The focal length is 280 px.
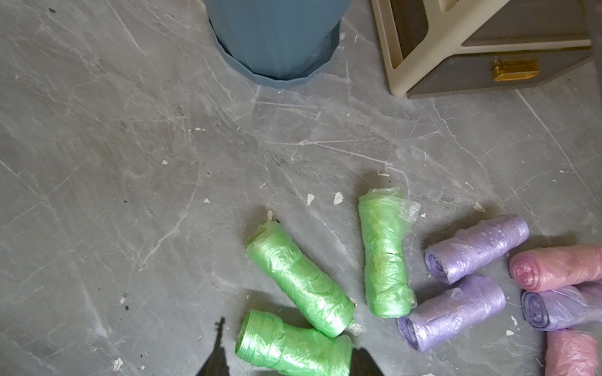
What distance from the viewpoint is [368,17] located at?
1.101ft

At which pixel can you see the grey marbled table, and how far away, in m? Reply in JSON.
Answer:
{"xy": [53, 178], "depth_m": 0.229}

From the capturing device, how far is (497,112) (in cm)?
35.7

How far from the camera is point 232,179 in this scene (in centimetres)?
26.5

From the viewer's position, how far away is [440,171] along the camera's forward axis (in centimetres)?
32.3

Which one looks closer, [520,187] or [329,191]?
[329,191]

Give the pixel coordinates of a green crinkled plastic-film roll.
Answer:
(295, 358)

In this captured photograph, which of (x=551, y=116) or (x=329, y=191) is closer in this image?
(x=329, y=191)

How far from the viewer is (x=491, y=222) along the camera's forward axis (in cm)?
29.8

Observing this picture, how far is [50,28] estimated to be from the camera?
9.80 inches

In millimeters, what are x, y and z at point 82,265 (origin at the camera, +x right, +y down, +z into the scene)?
(-182, 61, 223)

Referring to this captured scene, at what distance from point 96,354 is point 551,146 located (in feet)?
1.727

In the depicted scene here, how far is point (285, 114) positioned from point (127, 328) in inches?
9.04

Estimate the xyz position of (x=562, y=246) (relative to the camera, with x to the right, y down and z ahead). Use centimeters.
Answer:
(30.5, 6.6, 34.6)

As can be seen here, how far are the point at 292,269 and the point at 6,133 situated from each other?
0.860 ft

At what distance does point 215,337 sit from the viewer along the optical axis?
0.778ft

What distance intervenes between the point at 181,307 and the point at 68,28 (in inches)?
10.13

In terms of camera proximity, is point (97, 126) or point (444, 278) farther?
point (444, 278)

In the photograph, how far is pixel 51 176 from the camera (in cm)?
22.9
